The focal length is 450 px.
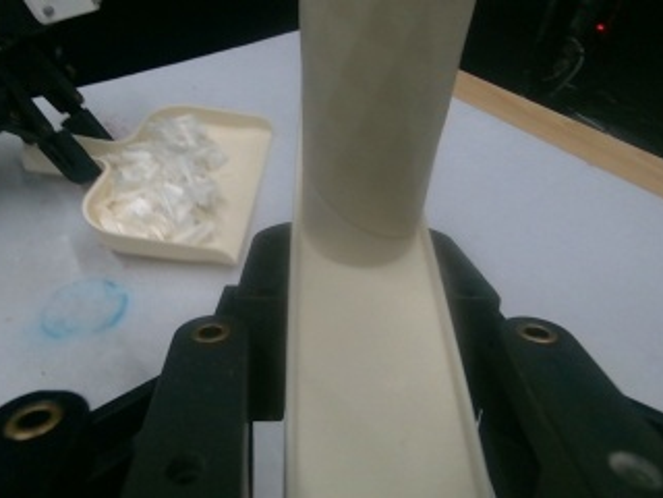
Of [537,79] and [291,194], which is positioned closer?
[291,194]

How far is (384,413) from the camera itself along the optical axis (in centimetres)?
6.8

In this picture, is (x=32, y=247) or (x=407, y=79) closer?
(x=407, y=79)

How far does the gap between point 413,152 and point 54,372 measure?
230 mm

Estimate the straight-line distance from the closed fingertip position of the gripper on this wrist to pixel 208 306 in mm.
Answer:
170

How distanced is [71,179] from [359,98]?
310 mm

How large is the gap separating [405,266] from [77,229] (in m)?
0.286

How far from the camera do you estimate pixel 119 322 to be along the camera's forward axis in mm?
250

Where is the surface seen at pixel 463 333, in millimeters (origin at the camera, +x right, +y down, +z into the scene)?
(24, 15, 82)

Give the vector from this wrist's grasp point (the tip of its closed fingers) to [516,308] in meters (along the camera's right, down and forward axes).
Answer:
(0.107, 0.029, 0.161)

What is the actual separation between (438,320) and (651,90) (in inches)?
75.86

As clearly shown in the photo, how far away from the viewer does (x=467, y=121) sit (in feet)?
1.415

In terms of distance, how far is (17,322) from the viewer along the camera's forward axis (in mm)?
247

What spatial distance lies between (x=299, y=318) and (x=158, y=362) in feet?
0.600

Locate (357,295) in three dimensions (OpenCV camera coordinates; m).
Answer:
(0.005, 0.009, 0.085)

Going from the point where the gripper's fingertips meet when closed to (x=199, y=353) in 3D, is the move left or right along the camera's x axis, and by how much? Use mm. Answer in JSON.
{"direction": "left", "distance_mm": 23}

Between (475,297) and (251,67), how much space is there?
0.478m

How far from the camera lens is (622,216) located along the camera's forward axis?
1.117ft

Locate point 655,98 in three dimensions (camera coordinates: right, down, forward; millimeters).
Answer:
(1106, -514, 1576)

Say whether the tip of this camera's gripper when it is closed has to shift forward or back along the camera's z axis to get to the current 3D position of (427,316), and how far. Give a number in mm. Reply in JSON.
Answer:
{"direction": "back", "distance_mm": 31}

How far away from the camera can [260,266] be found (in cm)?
9.0

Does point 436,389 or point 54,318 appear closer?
point 436,389

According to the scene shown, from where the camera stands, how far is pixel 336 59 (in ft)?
0.229

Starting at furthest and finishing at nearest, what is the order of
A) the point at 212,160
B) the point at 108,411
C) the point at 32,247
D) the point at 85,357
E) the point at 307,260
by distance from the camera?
the point at 212,160 → the point at 32,247 → the point at 85,357 → the point at 307,260 → the point at 108,411

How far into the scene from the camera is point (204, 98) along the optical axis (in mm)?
444

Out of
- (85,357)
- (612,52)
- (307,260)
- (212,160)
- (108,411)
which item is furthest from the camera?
(612,52)

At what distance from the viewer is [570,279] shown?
0.293 metres
